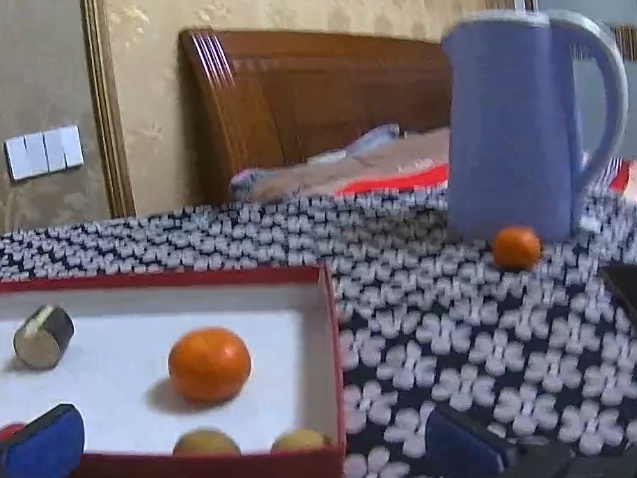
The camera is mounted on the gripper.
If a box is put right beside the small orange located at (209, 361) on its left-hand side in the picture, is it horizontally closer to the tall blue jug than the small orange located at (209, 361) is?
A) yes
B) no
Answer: B)
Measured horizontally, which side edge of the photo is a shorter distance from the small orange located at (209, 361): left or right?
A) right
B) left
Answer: B)
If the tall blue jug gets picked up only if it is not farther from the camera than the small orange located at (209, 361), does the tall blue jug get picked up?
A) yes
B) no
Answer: B)
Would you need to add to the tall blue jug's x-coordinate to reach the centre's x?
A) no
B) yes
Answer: A)
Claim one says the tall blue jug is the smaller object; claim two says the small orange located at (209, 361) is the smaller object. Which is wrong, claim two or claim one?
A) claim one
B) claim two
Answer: A)
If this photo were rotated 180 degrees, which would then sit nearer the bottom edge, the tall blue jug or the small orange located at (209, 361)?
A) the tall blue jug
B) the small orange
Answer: A)
